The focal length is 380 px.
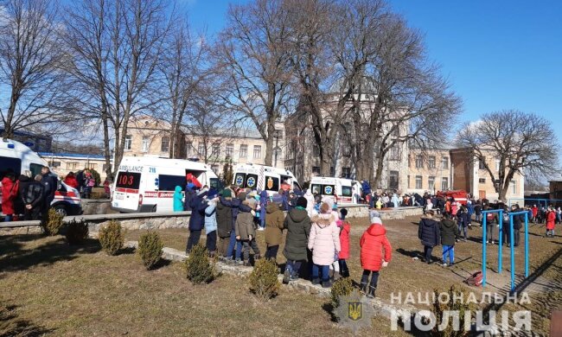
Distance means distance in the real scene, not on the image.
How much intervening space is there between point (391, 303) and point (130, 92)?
881 inches

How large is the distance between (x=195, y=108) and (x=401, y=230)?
1629 centimetres

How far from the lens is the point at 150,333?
16.7 feet

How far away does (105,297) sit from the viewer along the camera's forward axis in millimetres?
6312

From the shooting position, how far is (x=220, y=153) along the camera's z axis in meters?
46.5

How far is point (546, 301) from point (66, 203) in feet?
46.5

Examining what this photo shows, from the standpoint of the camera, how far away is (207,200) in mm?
8625

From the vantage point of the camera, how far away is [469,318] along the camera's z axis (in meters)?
4.82

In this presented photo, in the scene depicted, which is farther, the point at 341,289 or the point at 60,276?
the point at 60,276

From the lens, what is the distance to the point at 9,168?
12.4 metres

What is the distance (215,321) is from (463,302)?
3.43m

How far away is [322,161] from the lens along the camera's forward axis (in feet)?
103

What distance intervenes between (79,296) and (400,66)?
95.8 feet

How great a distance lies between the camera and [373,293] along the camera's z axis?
271 inches

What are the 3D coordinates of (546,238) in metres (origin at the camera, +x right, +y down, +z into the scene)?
(14.26, 3.78, 20.39)

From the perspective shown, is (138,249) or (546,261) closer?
(138,249)

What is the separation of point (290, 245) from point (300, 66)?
23.1 m

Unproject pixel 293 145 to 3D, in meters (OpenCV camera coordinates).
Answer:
(1.00, -1.83, 30.42)

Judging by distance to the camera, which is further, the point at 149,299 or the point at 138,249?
the point at 138,249

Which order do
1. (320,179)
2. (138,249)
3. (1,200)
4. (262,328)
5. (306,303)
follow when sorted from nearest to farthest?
1. (262,328)
2. (306,303)
3. (138,249)
4. (1,200)
5. (320,179)

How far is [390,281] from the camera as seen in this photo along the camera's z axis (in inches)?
338

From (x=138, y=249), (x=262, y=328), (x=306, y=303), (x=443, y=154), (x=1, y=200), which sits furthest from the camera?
(x=443, y=154)

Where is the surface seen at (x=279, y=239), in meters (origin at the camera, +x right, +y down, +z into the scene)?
(-0.03, 1.44, 7.70)
